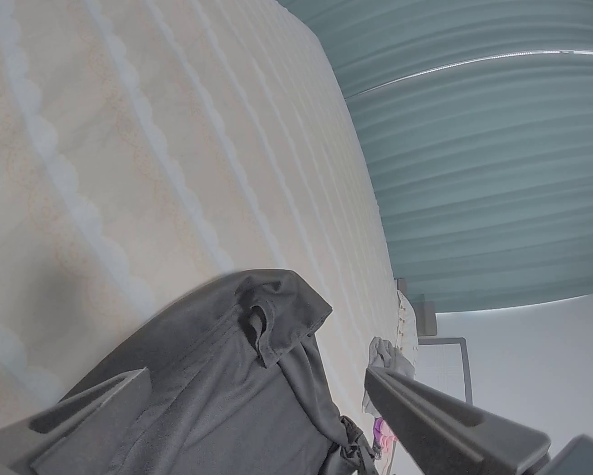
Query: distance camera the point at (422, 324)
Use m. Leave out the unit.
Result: 1.63
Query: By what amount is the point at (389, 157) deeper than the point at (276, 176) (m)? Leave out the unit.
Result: 1.13
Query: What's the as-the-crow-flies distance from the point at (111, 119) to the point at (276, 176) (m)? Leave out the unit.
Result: 0.20
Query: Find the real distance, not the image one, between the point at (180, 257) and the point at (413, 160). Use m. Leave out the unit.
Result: 1.55
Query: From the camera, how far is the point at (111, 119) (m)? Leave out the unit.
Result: 0.12
